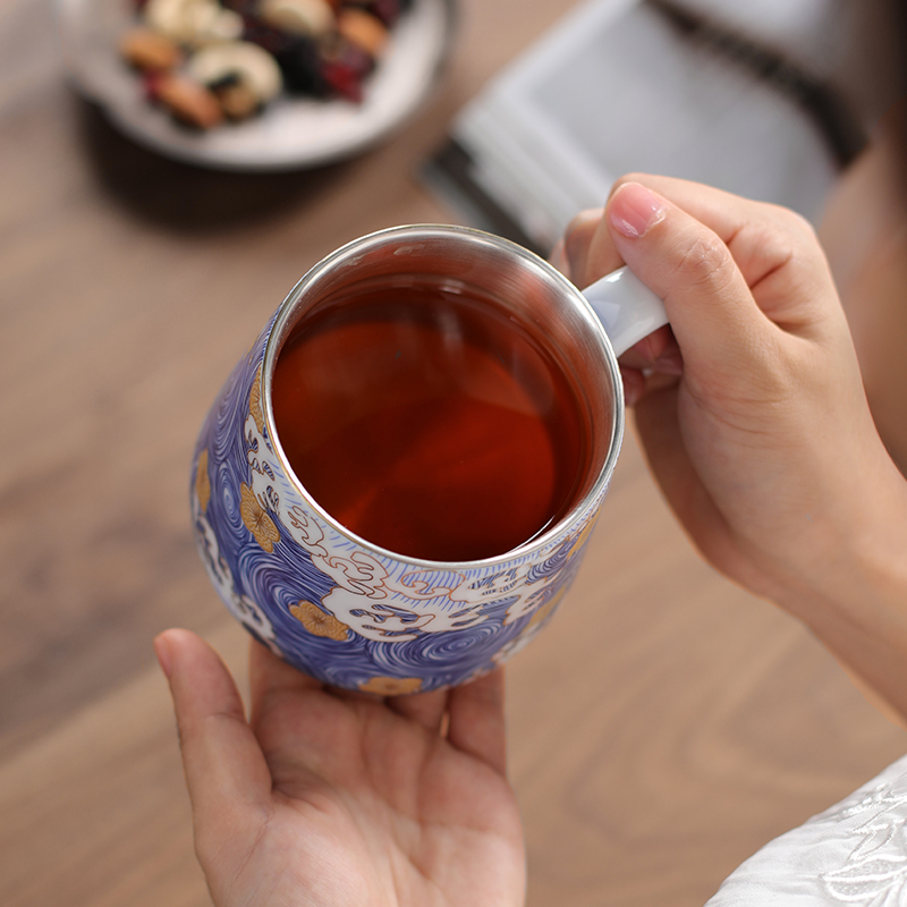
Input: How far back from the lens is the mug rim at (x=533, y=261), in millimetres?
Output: About 290 mm.
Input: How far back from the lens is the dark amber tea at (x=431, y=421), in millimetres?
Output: About 310 mm.
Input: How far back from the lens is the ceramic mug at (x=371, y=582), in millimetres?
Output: About 263 mm.
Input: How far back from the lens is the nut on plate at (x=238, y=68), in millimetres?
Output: About 447 mm.
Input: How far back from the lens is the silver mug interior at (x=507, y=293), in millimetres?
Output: About 307 mm.
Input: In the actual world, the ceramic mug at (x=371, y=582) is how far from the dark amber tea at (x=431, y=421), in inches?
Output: About 2.3 in.
